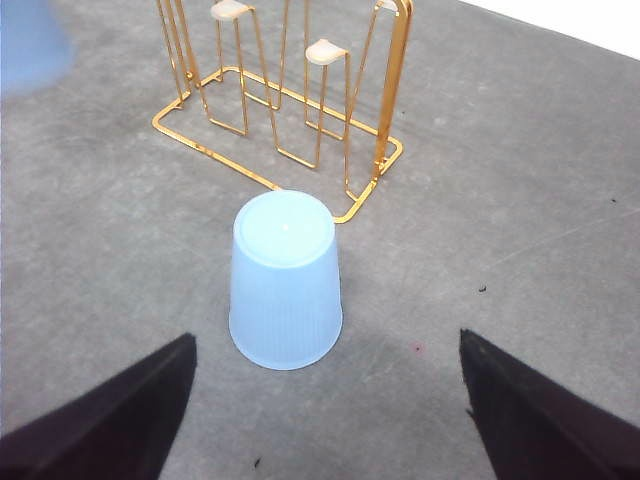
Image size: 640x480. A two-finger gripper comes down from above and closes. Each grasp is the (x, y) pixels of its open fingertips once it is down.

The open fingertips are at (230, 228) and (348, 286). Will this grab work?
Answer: Yes

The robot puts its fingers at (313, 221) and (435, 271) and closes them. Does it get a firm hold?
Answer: No

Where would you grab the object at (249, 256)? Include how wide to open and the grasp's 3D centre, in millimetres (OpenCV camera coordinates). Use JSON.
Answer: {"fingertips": [[214, 271], [353, 268]], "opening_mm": 82, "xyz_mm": [-26, 18, 267]}

